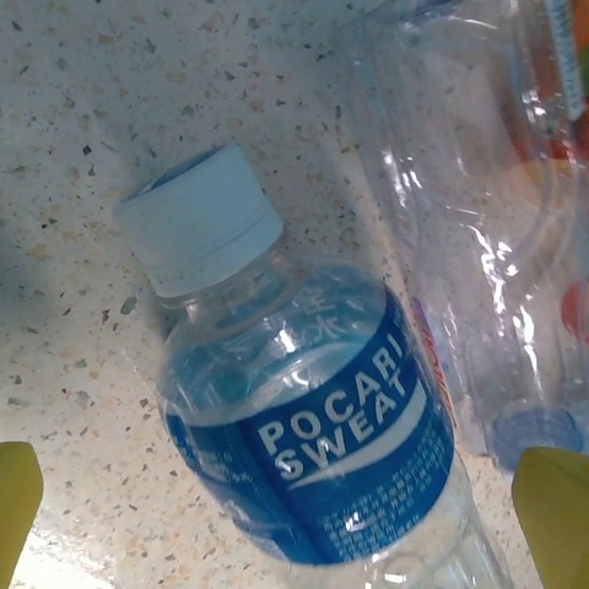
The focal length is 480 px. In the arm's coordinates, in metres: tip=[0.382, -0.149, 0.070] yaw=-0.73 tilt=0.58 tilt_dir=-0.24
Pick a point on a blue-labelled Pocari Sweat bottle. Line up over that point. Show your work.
Blue-labelled Pocari Sweat bottle: at (307, 417)
Spot straight below the gripper: (275, 469)
Offset right in the image ≈ 0.005 m
Offset up in the image ≈ 0.011 m
Image right, in the arm's axes = (cos(yaw), sin(yaw)) = (cos(-0.73), sin(-0.73)) = (0.745, -0.667)
Image up, in the arm's axes = (-sin(yaw), cos(yaw)) = (0.667, 0.745)
Move = offset right × image right + offset up × image up = 0.005 × (0.745, -0.667) + 0.011 × (0.667, 0.745) = (0.011, 0.005) m
Target = tip + move = (0.382, -0.149) + (0.011, 0.005) = (0.393, -0.144) m
Length of the move = √(0.011² + 0.005²) = 0.012 m
Lined up already (within 0.02 m)? 0.012 < 0.02, so yes
